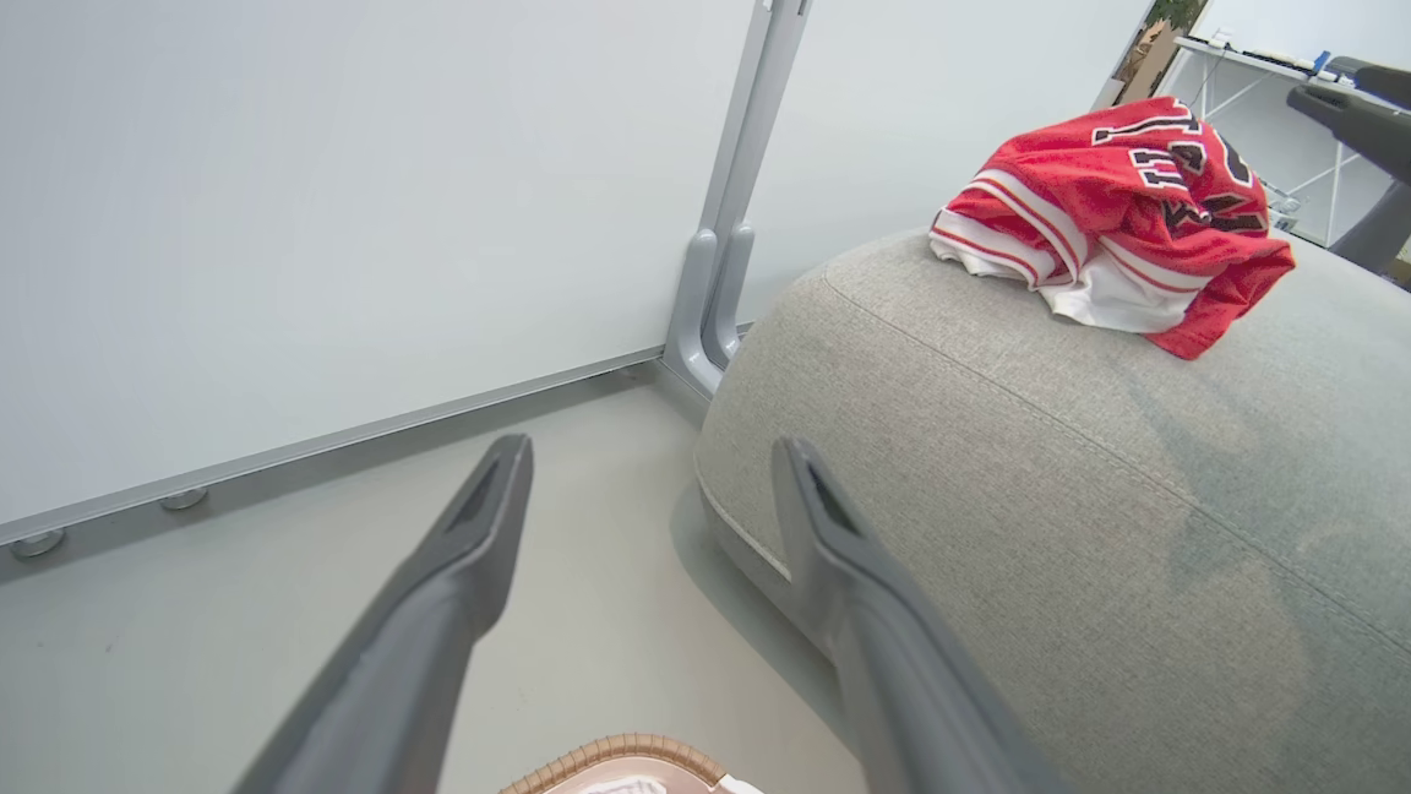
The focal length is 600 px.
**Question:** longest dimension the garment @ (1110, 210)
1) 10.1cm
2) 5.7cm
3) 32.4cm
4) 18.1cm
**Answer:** 4)

